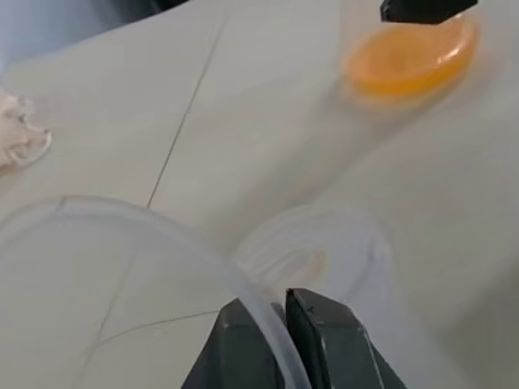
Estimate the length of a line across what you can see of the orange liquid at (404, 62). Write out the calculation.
True size ≈ 9.3 cm
Endpoints: (344, 70), (474, 54)
Size in the image = √((474 - 344)² + (70 - 54)²) = 131 px
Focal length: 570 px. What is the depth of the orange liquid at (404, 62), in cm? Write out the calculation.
Distance = focal length · true size / size in the image = 570 · 9.3 / 131 = 40.5 cm
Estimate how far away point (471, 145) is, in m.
0.328
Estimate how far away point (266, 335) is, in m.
0.074
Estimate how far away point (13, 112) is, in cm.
59.1
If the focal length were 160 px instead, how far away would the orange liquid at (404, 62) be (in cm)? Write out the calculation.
Distance = focal length · true size / size in the image = 160 · 9.3 / 131 = 11.4 cm
